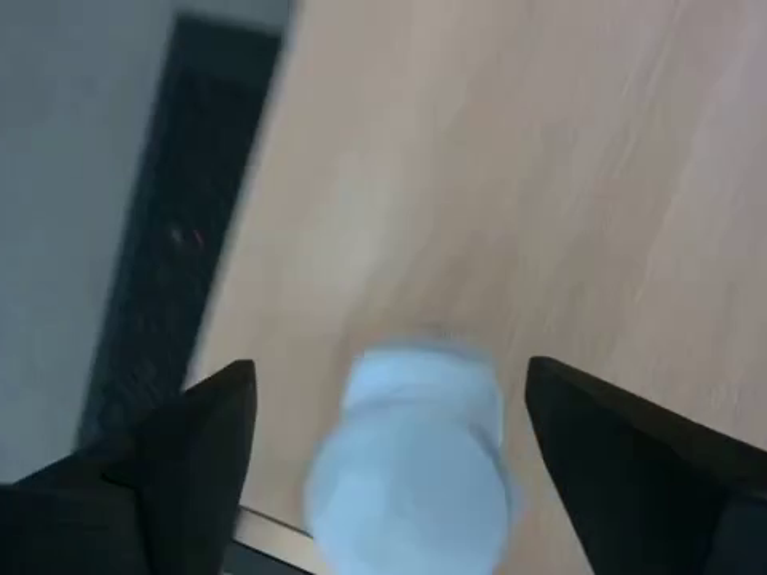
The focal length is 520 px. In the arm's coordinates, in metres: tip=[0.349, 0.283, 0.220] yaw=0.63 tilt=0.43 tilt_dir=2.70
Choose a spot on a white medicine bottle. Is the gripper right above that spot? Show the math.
White medicine bottle: at (413, 463)
Spot straight below the gripper: (391, 383)
Offset right in the image: about 0.005 m
Offset up in the image: about -0.014 m
Image right, in the arm's axes = (cos(yaw), sin(yaw)) = (cos(0.63), sin(0.63)) = (0.808, 0.589)
Image up, in the arm's axes = (-sin(yaw), cos(yaw)) = (-0.589, 0.808)
Move = offset right * image right + offset up * image up = 0.005 * (0.808, 0.589) + (-0.014) * (-0.589, 0.808) = (0.012, -0.008) m
Goal = tip + move = (0.349, 0.283) + (0.012, -0.008) = (0.361, 0.275) m
Distance to move = sqrt(0.012^2 + (-0.008)^2) = 0.014 m
Lined up (within 0.02 m)? 0.014 < 0.02, so yes
